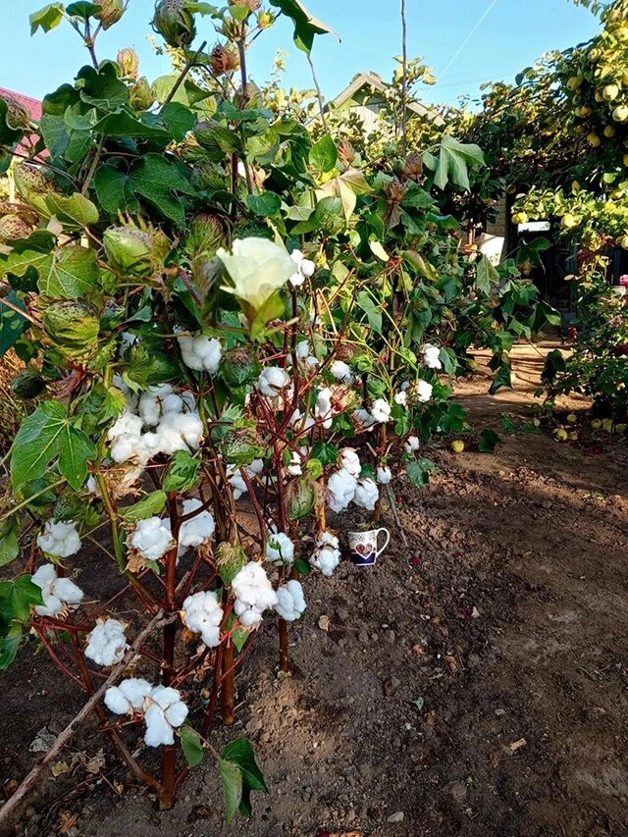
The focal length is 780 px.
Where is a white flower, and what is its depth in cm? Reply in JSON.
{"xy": [256, 269], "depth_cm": 55.2}
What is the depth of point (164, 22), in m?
0.757
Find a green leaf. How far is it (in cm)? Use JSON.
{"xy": [231, 787], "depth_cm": 90.2}
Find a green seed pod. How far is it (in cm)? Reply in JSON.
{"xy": [135, 250], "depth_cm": 66.9}
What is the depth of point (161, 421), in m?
0.829
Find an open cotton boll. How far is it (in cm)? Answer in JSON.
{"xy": [252, 594], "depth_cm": 89.9}
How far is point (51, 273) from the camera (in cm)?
69.2
